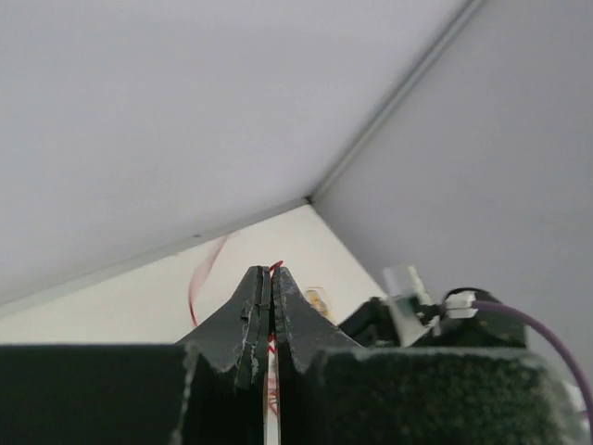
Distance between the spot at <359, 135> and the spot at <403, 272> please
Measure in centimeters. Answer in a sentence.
In the real scene, the spot at <359, 135> and the spot at <403, 272> are separated by 57.8 cm, point to point.

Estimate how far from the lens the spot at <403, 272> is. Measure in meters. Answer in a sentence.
Relative to the camera, the spot at <403, 272> sits at a depth of 0.372 m.

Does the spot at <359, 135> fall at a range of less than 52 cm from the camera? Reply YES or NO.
NO

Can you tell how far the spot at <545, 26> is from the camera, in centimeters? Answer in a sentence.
From the lens, the spot at <545, 26> is about 65.8 cm away.

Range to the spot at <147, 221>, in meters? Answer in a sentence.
The spot at <147, 221> lies at roughly 0.599 m from the camera.

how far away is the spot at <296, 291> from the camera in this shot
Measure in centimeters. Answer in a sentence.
The spot at <296, 291> lies at roughly 11.3 cm from the camera.

